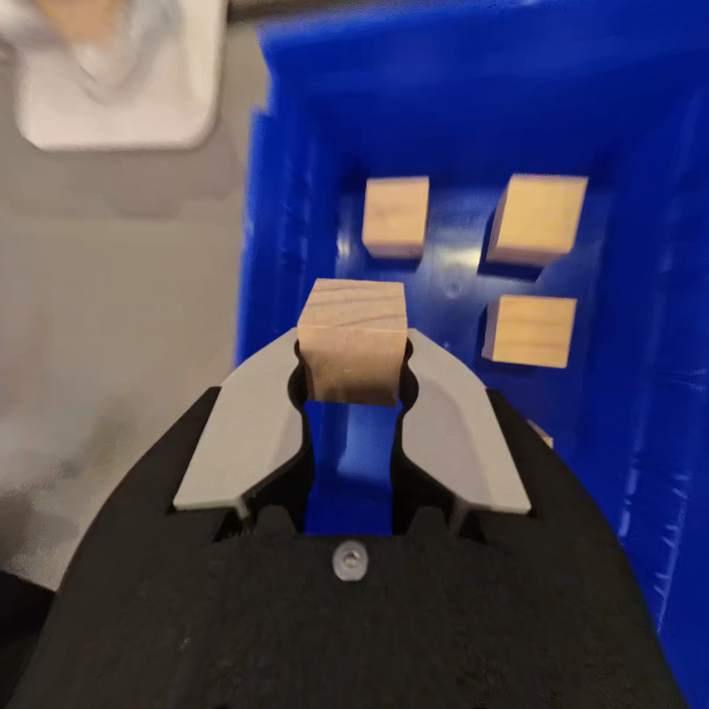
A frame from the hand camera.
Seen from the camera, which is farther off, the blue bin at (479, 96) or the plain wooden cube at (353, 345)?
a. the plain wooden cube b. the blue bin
b
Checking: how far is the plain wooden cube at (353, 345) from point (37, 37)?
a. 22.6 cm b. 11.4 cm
a
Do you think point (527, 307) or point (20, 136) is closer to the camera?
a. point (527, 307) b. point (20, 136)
a
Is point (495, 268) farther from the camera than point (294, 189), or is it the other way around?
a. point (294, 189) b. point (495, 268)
b
